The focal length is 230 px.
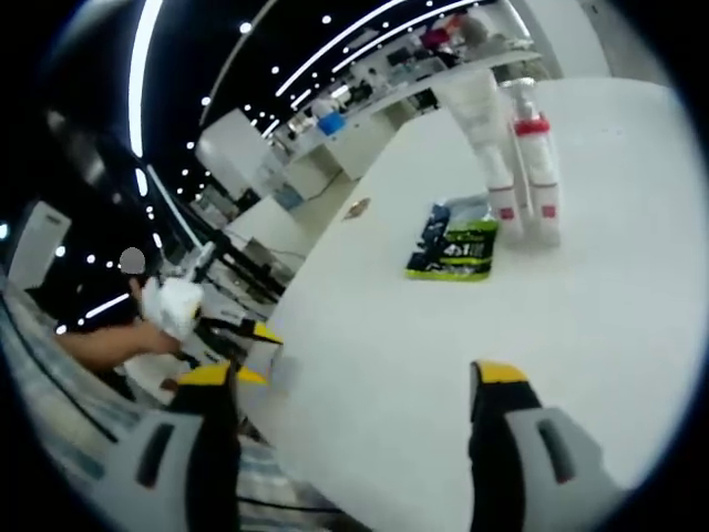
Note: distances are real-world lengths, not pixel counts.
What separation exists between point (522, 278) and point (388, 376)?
170mm

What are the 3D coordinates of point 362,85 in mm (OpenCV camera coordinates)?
(201, -3988, 4110)

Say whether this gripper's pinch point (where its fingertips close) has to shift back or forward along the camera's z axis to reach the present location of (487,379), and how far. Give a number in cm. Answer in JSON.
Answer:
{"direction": "back", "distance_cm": 4.7}

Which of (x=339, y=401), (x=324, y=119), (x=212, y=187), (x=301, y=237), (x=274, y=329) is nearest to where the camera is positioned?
(x=339, y=401)

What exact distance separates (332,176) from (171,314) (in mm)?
3693

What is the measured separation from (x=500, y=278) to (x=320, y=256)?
361 mm

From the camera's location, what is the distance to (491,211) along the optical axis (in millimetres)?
267

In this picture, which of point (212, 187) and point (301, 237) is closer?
point (301, 237)

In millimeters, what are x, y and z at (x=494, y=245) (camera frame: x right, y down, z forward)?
(166, -20, 237)

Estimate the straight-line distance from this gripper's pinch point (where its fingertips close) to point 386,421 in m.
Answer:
0.11

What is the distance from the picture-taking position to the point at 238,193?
4.00 metres

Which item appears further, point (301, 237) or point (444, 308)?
point (301, 237)

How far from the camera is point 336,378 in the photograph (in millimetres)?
252

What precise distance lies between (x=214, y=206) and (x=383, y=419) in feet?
18.68

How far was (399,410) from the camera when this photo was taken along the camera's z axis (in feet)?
0.60

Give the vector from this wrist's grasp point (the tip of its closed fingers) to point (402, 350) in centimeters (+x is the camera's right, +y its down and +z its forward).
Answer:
(4.0, 3.7, 10.0)

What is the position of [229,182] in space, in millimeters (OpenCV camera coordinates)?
(-2391, -1553, 3824)

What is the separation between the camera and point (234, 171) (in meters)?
3.61

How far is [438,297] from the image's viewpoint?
0.24m

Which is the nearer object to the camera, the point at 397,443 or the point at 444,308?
the point at 397,443

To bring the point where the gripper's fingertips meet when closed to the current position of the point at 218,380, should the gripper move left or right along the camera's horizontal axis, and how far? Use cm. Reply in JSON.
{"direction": "left", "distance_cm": 7.2}

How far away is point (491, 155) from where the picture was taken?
166mm

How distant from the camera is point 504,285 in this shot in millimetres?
199

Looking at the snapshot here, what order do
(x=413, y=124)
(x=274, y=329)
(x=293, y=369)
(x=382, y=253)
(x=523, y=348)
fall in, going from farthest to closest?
(x=413, y=124) → (x=274, y=329) → (x=382, y=253) → (x=293, y=369) → (x=523, y=348)

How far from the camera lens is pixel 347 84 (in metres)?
4.16

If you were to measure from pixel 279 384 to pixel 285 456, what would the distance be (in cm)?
11.7

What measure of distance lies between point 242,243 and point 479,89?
1.93 meters
